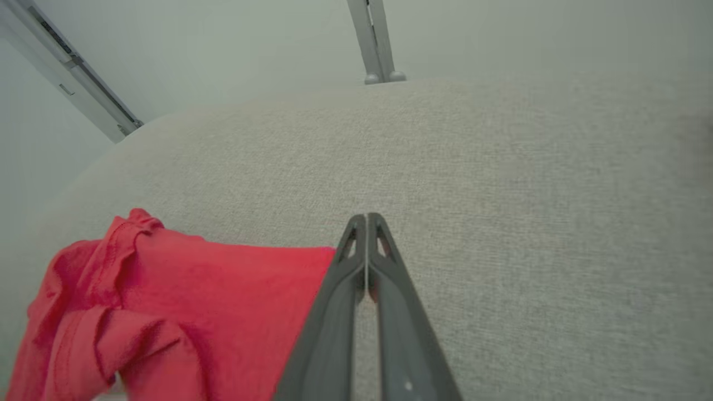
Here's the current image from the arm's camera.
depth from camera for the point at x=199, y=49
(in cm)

Depth: 78.7 cm.

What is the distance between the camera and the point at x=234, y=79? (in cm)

Close to 83.5 cm.

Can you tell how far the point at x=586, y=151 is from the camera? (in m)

Somewhere near 0.199 m.

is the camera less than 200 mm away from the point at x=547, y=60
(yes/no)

No

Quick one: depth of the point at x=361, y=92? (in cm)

Close to 37.1 cm.

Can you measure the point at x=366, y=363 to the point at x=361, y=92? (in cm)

approx 32.3 cm

